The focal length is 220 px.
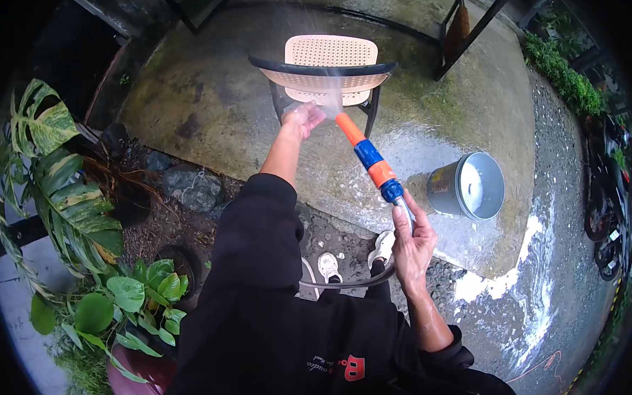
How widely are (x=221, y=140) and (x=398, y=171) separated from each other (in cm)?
106.7

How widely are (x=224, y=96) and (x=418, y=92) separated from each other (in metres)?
1.256

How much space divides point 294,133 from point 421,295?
323 mm

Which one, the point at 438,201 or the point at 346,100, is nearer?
the point at 346,100

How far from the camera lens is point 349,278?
1.200m

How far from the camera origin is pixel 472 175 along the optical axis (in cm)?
92.3

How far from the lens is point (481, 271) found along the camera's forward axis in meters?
1.095

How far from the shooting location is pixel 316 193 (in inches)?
45.53

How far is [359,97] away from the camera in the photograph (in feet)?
2.361

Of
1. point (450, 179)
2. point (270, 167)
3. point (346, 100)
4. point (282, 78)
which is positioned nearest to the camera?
point (270, 167)

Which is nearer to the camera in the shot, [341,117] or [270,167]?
[270,167]

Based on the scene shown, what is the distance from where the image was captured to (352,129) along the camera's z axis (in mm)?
329

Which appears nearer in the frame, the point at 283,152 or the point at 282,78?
the point at 283,152

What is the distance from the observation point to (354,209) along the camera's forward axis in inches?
45.69

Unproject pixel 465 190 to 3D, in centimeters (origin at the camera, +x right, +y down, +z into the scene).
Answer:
(78.8, -5.2, 94.1)

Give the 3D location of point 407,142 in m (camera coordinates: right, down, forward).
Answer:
(0.533, -0.325, 1.153)

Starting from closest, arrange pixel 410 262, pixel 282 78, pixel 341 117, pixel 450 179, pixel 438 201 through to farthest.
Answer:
pixel 410 262 < pixel 341 117 < pixel 282 78 < pixel 450 179 < pixel 438 201

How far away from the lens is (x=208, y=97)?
1.248 m

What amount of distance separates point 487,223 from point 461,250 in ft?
0.939

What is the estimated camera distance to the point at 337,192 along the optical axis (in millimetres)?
1154

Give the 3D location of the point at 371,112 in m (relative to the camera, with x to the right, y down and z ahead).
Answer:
(0.202, -0.312, 0.729)

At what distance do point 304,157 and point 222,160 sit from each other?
19.82 inches

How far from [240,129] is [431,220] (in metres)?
1.262
